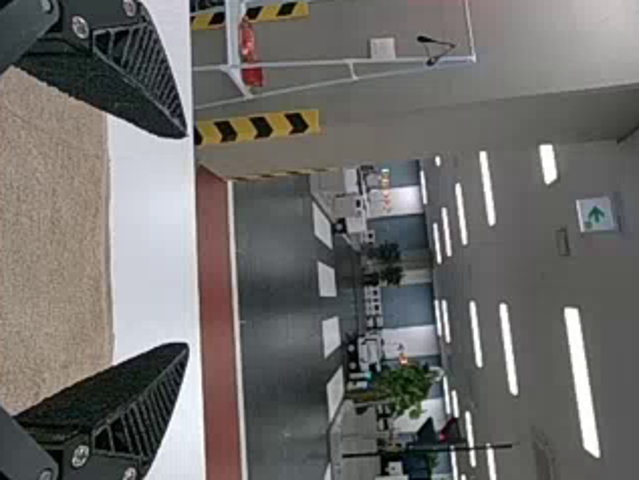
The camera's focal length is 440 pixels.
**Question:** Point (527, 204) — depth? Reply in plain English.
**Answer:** In camera coordinates, point (527, 204) has a depth of 4.77 meters.

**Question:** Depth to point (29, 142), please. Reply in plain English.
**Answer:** Point (29, 142) lies at roughly 0.36 meters from the camera.

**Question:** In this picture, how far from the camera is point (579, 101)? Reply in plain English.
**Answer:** The camera sees point (579, 101) at a depth of 2.16 meters.

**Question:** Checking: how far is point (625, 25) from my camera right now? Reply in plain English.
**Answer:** In camera coordinates, point (625, 25) has a depth of 2.03 meters.

